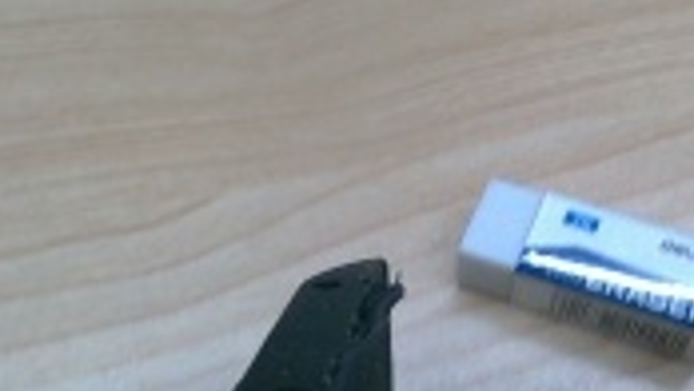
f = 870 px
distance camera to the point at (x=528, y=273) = 13.5 cm
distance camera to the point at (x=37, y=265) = 15.4 cm
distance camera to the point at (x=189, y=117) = 17.4 cm
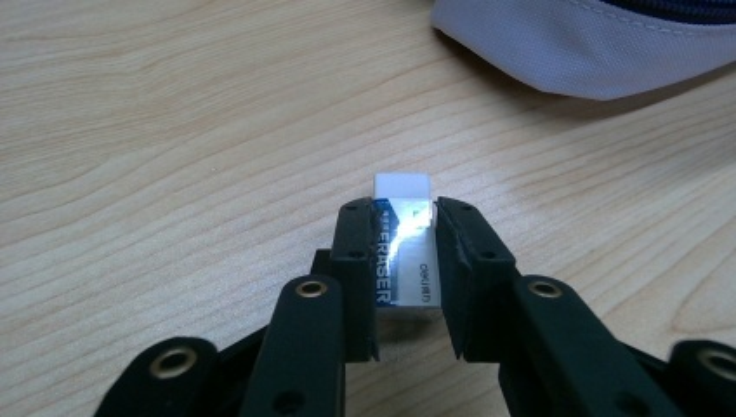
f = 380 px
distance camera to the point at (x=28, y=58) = 16.5 cm
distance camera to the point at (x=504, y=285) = 7.3 cm
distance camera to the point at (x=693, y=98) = 14.9 cm
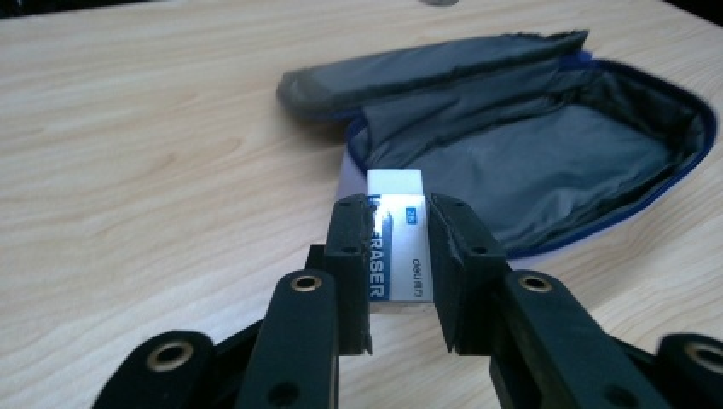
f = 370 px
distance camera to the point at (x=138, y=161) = 22.9 cm
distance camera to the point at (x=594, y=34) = 37.1 cm
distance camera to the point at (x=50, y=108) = 25.6 cm
